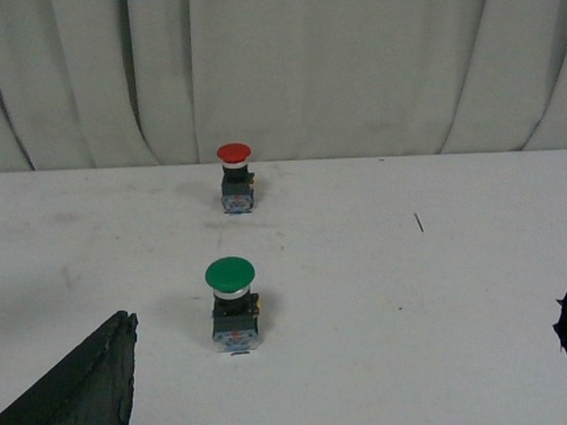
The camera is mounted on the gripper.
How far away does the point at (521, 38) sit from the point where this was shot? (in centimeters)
about 61 cm
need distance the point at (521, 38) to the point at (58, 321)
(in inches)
about 23 in
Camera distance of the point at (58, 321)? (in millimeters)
about 475 mm
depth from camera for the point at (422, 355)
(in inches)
about 17 in
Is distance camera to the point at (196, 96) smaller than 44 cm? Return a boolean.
false
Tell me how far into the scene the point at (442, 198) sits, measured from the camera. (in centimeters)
about 63 cm
